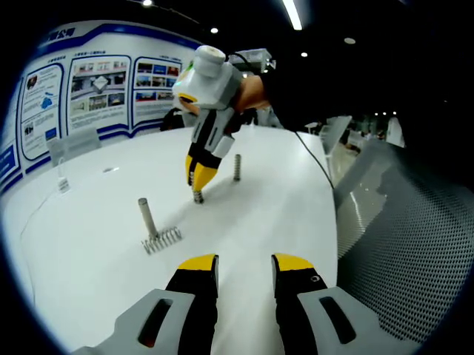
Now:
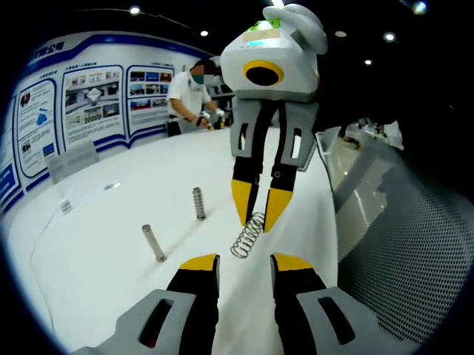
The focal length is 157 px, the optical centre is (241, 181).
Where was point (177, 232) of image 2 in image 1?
[173, 213]
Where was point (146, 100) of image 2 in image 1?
[151, 92]
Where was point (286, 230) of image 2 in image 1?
[284, 219]
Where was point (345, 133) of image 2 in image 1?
[347, 140]
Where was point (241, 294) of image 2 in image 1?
[234, 278]
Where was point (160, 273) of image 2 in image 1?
[151, 251]
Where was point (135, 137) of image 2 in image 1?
[139, 128]
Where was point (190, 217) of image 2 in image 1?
[187, 199]
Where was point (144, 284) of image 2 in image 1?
[134, 261]
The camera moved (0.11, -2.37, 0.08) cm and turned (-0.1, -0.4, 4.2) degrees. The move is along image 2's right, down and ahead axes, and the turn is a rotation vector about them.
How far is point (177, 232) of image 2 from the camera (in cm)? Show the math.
In image 1: (173, 213)
Lens distortion: too large to triangulate
Depth by eye ≈ 23.0 cm
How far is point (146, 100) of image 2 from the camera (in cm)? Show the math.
In image 1: (151, 92)
Lens distortion: too large to triangulate
Depth by eye ≈ 186.9 cm
